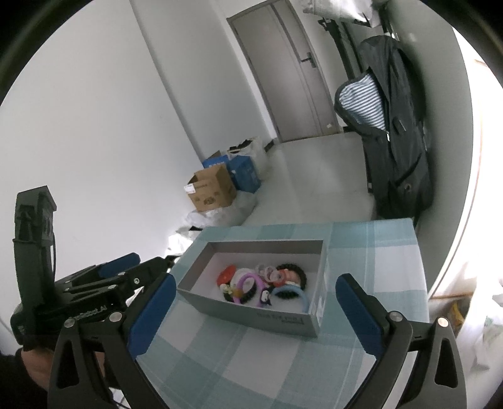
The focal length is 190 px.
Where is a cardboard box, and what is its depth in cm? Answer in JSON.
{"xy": [210, 189], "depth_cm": 114.8}
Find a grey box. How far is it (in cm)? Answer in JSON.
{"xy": [285, 317], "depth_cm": 16.0}
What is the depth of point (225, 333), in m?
0.221
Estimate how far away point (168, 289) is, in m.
0.089
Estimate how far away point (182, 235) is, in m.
1.104
